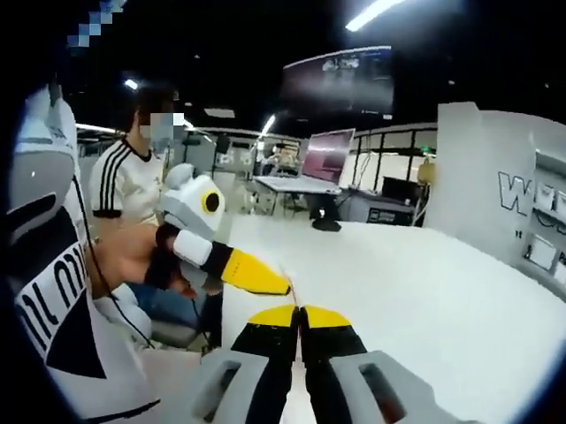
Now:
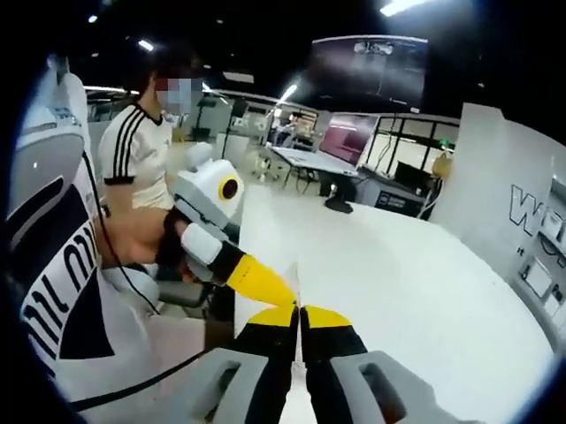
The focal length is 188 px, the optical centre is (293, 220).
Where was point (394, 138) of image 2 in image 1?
[377, 154]
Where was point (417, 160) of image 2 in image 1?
[402, 172]
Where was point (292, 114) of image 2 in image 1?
[275, 146]
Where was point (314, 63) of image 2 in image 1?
[287, 88]
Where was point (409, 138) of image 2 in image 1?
[390, 151]
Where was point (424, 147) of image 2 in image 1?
[407, 158]
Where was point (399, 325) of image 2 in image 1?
[404, 328]
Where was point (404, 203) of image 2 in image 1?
[395, 216]
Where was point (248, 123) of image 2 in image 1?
[233, 159]
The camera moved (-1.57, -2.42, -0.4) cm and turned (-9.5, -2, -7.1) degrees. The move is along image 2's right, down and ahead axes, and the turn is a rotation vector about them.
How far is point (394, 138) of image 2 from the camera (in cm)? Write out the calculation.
Same point in image 1: (377, 154)
Lens distortion: too large to triangulate
Depth ≈ 377.4 cm
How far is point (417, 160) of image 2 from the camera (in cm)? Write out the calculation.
Same point in image 1: (402, 172)
Lens distortion: too large to triangulate
Depth ≈ 317.0 cm
